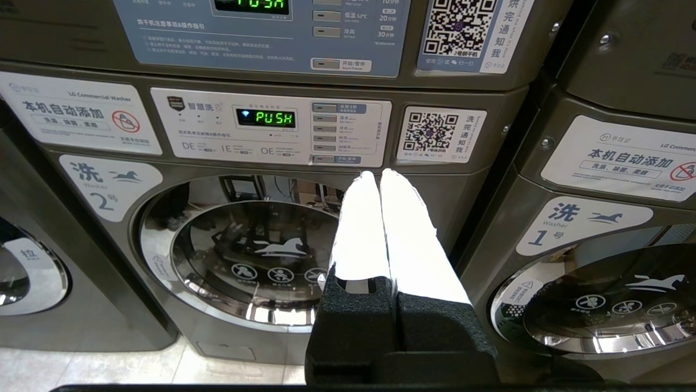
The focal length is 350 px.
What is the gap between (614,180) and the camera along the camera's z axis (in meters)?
0.472

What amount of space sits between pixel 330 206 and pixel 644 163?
429mm

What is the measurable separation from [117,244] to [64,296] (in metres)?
0.321

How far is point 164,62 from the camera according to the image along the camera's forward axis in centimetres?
38.0

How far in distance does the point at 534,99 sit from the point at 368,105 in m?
0.234

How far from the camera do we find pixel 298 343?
0.974 meters

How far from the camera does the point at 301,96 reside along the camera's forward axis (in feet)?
1.344

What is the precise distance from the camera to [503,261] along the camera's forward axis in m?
0.641

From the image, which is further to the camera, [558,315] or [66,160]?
[558,315]

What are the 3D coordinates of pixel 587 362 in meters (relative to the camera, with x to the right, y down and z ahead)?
(0.599, 0.416, 0.881)

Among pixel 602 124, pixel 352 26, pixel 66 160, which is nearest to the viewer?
pixel 352 26

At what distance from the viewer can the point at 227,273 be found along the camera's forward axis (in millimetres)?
738

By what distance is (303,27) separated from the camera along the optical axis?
34.8cm

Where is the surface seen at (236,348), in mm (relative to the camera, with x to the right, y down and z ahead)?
(-331, 443, 1032)

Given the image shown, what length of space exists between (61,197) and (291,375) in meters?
0.816

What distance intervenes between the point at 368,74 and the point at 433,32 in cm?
7.8

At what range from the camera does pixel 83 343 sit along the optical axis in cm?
105.2

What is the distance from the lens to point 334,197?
1.805ft

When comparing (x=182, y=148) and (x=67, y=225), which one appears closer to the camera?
(x=182, y=148)

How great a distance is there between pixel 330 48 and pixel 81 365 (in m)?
1.292

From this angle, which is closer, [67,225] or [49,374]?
[67,225]

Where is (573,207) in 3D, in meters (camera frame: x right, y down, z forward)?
(0.332, 0.015, 0.520)

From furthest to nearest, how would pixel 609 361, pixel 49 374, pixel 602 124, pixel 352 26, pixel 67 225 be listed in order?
pixel 49 374 > pixel 609 361 > pixel 67 225 > pixel 602 124 > pixel 352 26
